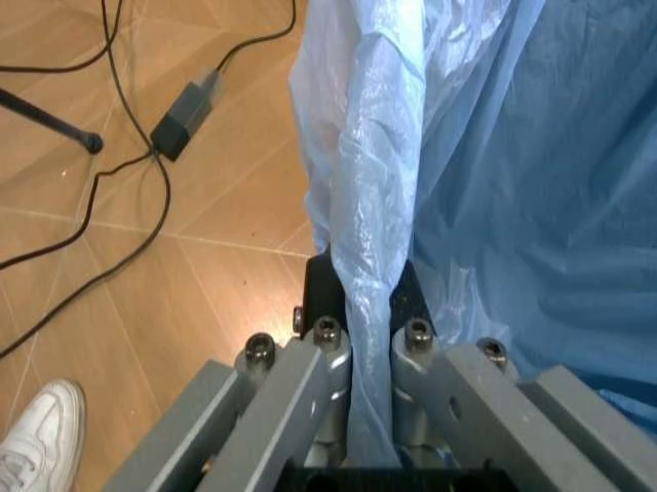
- How far is the spot at pixel (79, 56) from the spot at pixel (130, 235)? Use millimetres. Roughly is fine.
- 372 mm.
- the depth at the spot at pixel (161, 209)? Use millimetres. Roughly is fine.
- 644 mm.
- Which of the spot at pixel (49, 440) and the spot at pixel (79, 56) is the camera farther from?
- The spot at pixel (79, 56).
- How far does the camera sit from the spot at pixel (143, 236)? Use millimetres. Roughly is fine.
- 627 mm.
- How far does the spot at pixel (76, 386) lie from the point of view of this shot? Use millimetres. Roughly is fine.
- 539 mm.
- The spot at pixel (143, 236) and the spot at pixel (76, 386): distance? Use millimetres. Roughly is fine.
- 216 mm.
